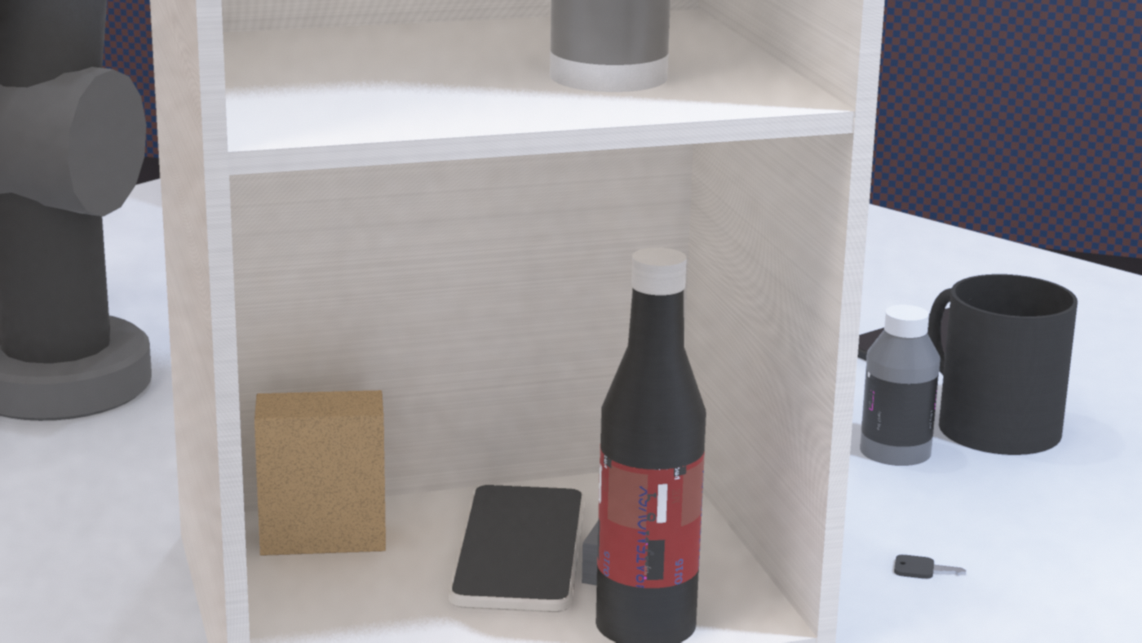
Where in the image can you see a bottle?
[900, 390]

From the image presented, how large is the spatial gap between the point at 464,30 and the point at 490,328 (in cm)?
20.9

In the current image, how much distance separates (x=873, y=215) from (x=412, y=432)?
0.757 m

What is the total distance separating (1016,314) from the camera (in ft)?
4.997

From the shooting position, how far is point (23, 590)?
1.262 m

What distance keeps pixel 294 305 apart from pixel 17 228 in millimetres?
286

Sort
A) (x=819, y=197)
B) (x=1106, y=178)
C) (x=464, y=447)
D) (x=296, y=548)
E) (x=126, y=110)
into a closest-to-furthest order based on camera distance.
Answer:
(x=819, y=197)
(x=296, y=548)
(x=464, y=447)
(x=126, y=110)
(x=1106, y=178)

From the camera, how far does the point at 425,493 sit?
1.371 metres

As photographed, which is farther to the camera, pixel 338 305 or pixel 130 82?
pixel 130 82

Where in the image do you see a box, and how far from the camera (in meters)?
[320,472], 1.267 meters

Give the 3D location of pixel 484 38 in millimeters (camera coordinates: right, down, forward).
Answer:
(-52, -168, 1220)

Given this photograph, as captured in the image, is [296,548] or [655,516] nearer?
[655,516]

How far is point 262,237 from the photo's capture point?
4.184 feet

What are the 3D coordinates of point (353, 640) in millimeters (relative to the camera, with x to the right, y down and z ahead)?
(-127, 185, 1191)

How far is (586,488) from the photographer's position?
54.42 inches

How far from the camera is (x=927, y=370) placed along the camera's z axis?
1.429 metres

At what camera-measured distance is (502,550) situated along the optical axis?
1.280 m

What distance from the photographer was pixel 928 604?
1268 millimetres

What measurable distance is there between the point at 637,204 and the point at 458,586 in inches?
11.09
